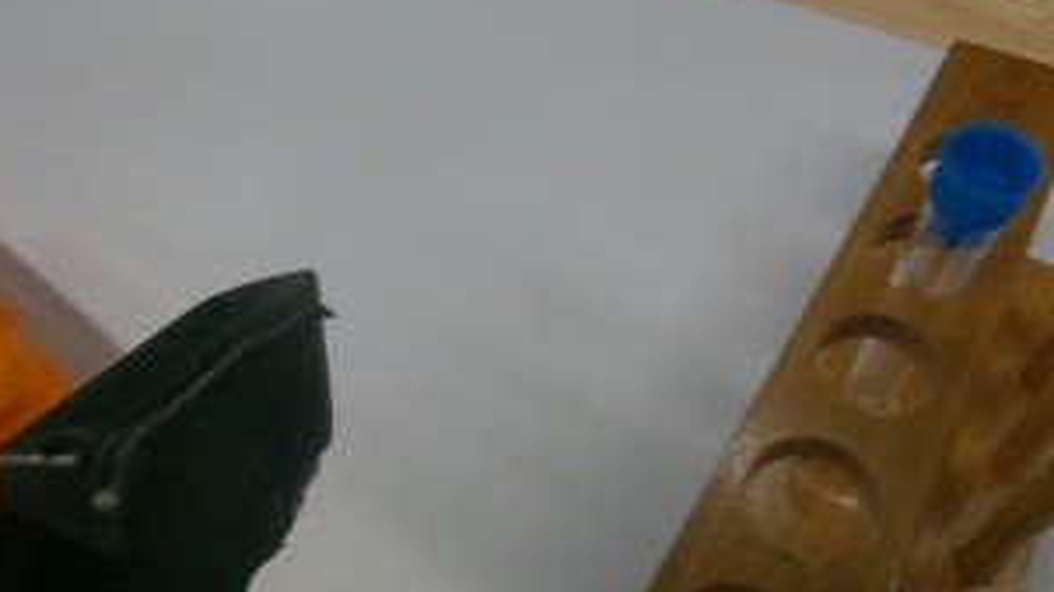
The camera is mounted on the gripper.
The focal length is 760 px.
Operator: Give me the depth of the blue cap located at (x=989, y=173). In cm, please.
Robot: Estimated at 12.7 centimeters.
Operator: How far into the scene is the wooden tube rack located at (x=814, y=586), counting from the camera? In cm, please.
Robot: Estimated at 12.1 centimeters.
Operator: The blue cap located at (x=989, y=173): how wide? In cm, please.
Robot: 1.4 centimeters wide.
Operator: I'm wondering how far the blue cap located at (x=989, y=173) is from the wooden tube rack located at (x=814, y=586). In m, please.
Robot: approx 0.074 meters
